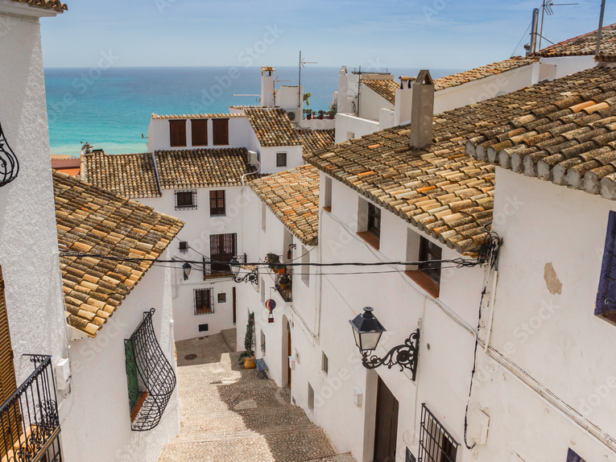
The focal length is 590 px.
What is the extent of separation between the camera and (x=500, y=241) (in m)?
6.29

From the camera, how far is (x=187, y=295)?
28.4 meters

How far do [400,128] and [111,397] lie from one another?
292 inches

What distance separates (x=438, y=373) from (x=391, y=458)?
3.16 m

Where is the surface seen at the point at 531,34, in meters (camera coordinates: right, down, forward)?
(6.20, -5.46, 16.71)

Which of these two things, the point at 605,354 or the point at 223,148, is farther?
the point at 223,148

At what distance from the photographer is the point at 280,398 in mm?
17206

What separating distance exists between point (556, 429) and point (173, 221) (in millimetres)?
8093

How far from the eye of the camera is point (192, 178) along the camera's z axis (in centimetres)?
2647

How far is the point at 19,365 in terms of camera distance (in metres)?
6.14

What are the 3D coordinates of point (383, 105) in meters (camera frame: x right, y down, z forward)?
(2.96, -4.91, 23.34)

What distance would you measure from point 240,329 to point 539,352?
1861 centimetres

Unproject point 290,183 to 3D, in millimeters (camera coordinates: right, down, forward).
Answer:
(-499, -1316, 16528)

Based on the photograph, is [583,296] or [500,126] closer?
[583,296]

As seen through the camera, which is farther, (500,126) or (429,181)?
(429,181)

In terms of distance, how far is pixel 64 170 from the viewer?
4015 centimetres

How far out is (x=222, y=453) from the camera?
12542 mm

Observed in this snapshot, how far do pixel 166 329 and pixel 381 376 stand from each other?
495 cm

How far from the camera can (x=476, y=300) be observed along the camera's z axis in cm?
686

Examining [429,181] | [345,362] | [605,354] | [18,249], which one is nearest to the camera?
[605,354]

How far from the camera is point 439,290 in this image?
7835mm

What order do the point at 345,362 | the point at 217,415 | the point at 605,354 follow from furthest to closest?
the point at 217,415
the point at 345,362
the point at 605,354

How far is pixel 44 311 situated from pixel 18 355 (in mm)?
750
